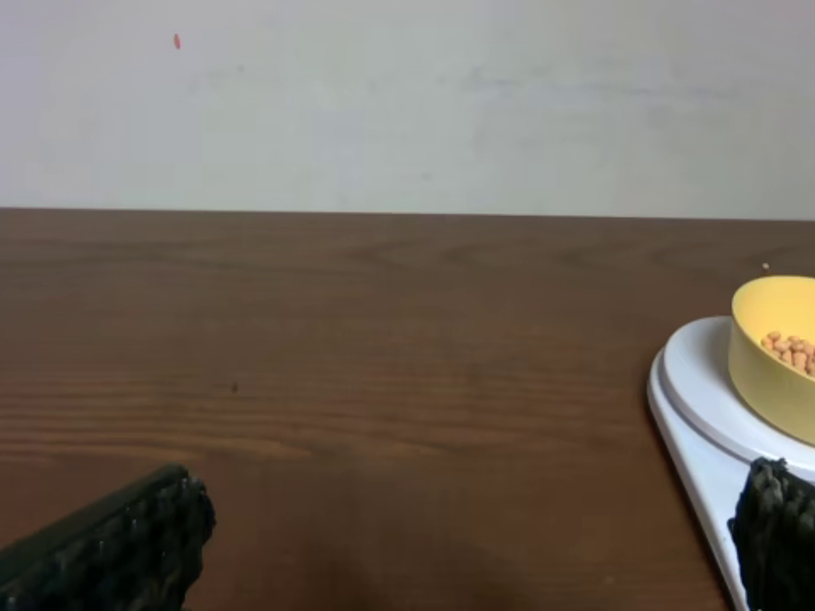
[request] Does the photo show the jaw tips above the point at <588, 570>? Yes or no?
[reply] yes
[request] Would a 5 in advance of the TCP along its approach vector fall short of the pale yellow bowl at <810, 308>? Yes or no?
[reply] yes
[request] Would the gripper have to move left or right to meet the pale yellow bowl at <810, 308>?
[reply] right
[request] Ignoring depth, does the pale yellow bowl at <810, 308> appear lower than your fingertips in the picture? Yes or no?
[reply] no
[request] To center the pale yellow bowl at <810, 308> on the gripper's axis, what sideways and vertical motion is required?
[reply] right by 8.3 in; down by 3.2 in
